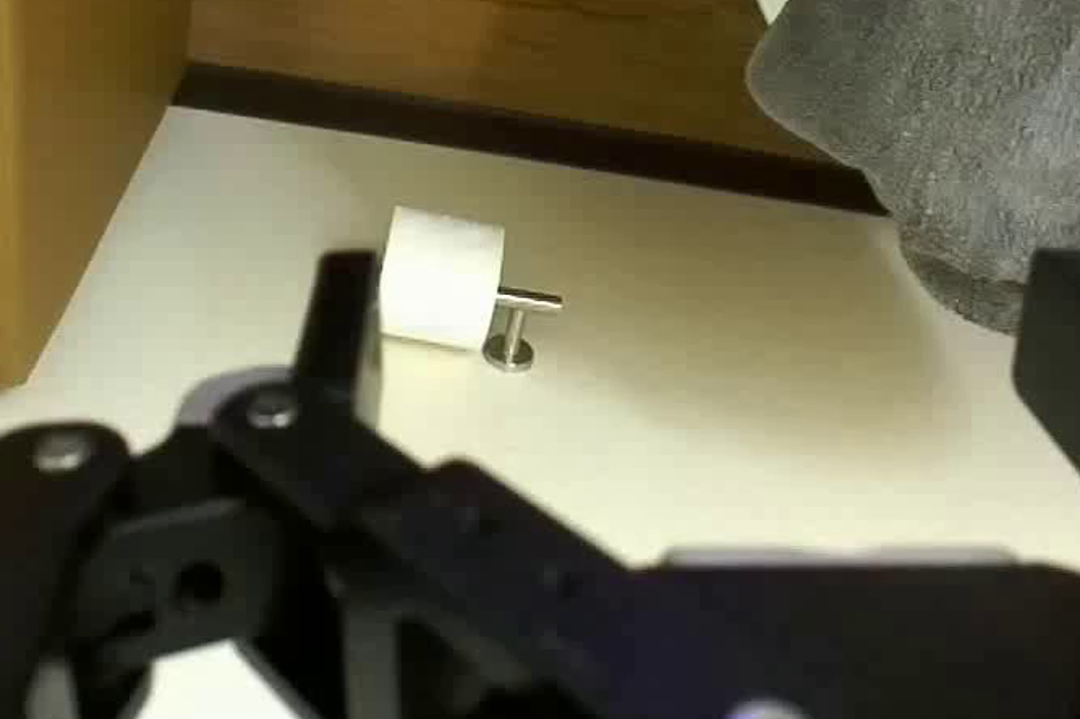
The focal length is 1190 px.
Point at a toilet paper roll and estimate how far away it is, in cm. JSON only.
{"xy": [439, 274], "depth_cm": 104.6}
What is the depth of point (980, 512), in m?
1.102
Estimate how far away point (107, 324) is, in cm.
107.3
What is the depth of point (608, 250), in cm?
134.3
